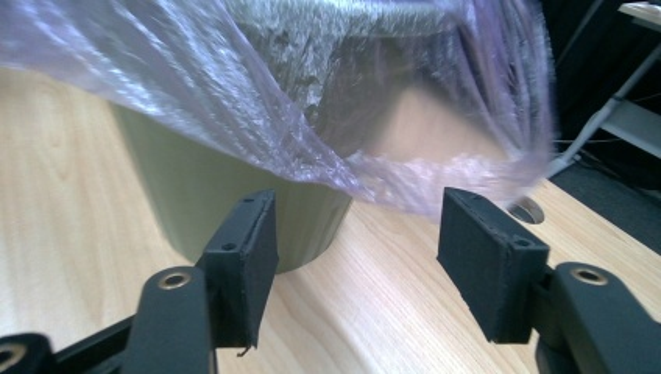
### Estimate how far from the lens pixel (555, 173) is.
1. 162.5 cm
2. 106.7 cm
1

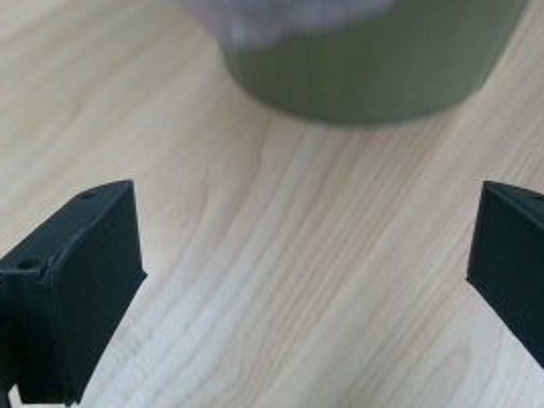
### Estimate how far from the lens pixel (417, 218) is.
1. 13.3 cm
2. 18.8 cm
2

